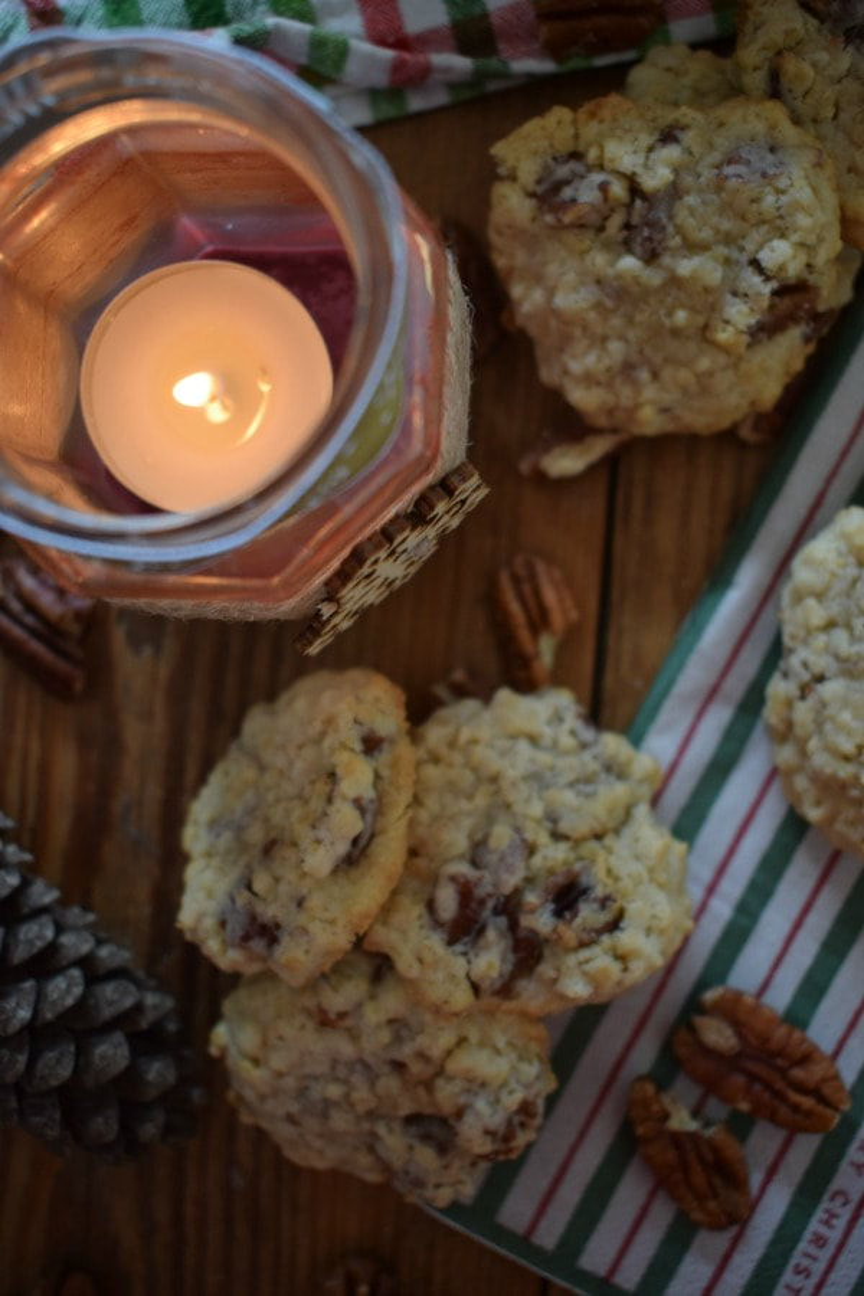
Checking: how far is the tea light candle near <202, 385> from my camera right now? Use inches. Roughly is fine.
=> 13 inches
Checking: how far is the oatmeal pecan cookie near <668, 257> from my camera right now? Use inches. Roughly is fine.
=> 14 inches
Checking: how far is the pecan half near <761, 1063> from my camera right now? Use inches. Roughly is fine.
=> 14 inches
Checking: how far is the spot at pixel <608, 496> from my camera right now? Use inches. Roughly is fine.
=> 15 inches
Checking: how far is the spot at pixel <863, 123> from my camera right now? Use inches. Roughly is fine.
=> 14 inches
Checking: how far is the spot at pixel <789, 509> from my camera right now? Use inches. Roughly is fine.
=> 15 inches
